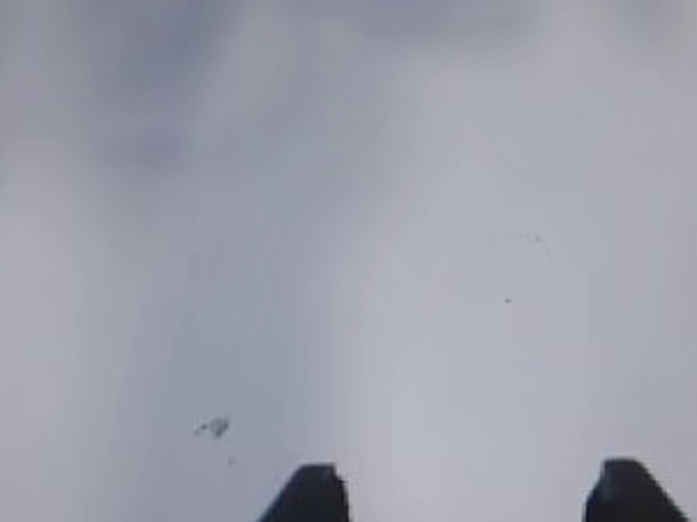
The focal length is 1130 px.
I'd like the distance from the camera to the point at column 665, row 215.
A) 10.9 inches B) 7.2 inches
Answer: A) 10.9 inches
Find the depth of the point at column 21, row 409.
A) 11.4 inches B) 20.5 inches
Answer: A) 11.4 inches
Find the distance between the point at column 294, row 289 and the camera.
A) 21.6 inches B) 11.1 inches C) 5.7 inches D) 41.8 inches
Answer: B) 11.1 inches
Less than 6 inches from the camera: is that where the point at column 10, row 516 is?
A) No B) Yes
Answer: A) No
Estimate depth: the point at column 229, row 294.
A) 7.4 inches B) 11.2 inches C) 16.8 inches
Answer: B) 11.2 inches
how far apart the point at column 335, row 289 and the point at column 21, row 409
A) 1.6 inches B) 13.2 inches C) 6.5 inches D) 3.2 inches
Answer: D) 3.2 inches
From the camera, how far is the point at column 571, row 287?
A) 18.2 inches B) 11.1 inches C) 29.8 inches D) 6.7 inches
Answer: B) 11.1 inches
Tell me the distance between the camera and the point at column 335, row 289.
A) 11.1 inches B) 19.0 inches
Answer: A) 11.1 inches
